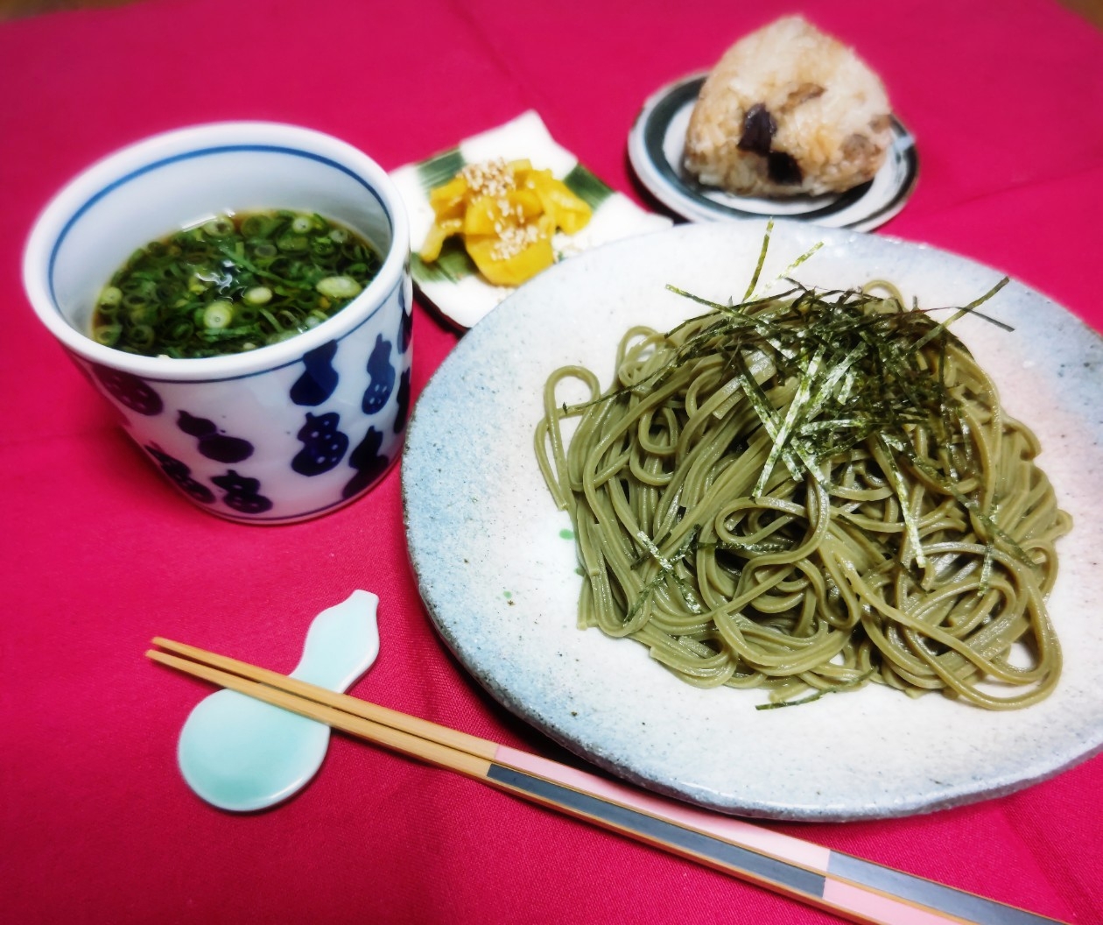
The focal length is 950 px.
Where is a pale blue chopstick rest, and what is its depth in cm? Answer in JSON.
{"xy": [270, 734], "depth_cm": 22.0}
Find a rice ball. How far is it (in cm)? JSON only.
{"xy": [788, 116], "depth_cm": 32.0}
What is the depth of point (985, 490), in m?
0.227
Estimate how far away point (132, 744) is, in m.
0.223
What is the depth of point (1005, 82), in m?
0.395
